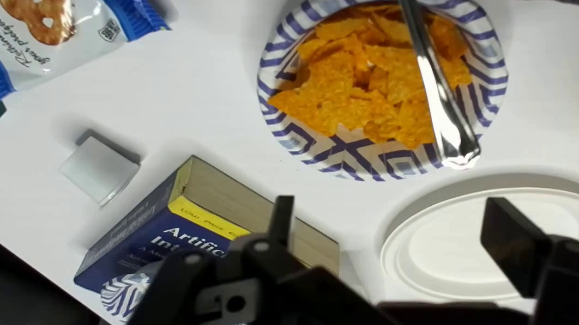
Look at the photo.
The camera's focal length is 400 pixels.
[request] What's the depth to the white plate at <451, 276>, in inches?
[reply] 18.0 inches.
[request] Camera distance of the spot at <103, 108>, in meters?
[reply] 0.323 meters.
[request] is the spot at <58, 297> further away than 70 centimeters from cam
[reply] Yep.
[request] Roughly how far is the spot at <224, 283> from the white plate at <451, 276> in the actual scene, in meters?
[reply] 0.414 meters.
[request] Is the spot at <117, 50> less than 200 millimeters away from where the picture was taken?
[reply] Nope.
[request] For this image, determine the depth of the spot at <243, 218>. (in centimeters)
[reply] 35.7 centimeters.
